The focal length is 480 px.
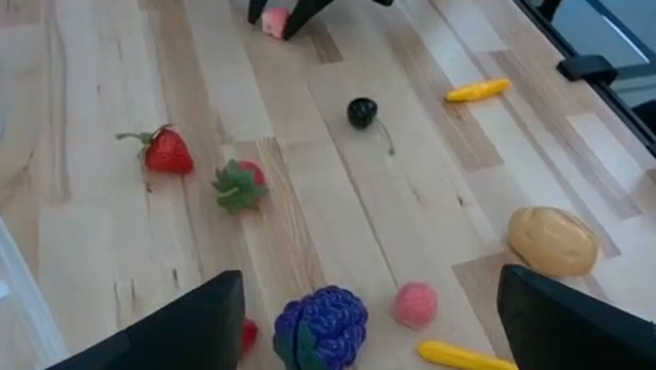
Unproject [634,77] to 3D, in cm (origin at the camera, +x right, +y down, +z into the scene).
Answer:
(128.0, -44.9, 199.4)

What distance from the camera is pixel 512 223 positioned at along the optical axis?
0.336 metres

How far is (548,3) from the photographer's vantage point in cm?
77.7

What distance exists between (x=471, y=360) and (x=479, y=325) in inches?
1.18

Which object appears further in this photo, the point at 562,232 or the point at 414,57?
the point at 414,57

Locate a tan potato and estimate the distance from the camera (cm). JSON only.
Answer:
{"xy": [551, 240], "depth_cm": 31.3}

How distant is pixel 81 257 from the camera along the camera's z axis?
30.3 centimetres

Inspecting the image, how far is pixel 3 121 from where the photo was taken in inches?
14.40

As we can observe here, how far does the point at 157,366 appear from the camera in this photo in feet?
0.207

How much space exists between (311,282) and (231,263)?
55 mm

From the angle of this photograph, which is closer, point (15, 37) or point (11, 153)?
point (11, 153)

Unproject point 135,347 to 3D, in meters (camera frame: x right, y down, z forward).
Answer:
(-0.028, 0.023, 0.067)

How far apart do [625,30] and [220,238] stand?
2488 mm

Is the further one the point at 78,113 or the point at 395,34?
the point at 395,34

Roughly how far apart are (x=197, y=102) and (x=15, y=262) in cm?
20.0

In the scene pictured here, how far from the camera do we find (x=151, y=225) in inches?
12.73

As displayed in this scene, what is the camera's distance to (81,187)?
336 millimetres

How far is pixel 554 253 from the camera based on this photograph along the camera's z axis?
31.3cm
